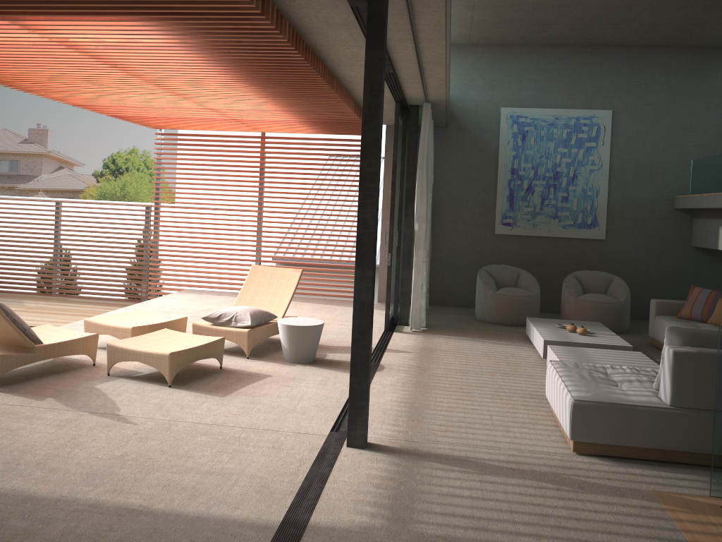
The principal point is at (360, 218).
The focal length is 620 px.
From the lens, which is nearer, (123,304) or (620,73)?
(620,73)

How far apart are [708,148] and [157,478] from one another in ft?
30.8

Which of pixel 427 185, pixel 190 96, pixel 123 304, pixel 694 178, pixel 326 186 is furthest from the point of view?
pixel 326 186

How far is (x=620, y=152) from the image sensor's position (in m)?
9.88

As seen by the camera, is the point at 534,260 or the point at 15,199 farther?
the point at 15,199

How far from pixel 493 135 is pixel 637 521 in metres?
7.56

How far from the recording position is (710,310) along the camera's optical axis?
7184 mm

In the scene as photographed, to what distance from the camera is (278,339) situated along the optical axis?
720 cm

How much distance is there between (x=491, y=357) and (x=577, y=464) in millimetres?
2816

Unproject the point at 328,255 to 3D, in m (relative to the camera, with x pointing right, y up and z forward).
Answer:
(-0.56, -0.62, 10.60)

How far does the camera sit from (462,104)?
10.2m

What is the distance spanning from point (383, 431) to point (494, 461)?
2.65ft

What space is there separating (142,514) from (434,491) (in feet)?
5.01

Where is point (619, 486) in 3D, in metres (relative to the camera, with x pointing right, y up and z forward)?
(1.50, -1.55, 3.62)

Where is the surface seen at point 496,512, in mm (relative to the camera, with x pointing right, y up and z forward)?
(705, -1522, 3236)

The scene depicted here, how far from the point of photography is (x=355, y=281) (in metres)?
4.00

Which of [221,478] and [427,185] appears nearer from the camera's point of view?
[221,478]

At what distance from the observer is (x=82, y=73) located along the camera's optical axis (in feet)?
20.6

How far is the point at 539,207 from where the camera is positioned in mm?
10027

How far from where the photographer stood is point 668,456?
157 inches

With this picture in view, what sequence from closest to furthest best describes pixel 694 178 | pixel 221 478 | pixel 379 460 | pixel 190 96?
pixel 221 478 → pixel 379 460 → pixel 190 96 → pixel 694 178

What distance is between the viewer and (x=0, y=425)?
416cm

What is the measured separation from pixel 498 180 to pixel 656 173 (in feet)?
8.00
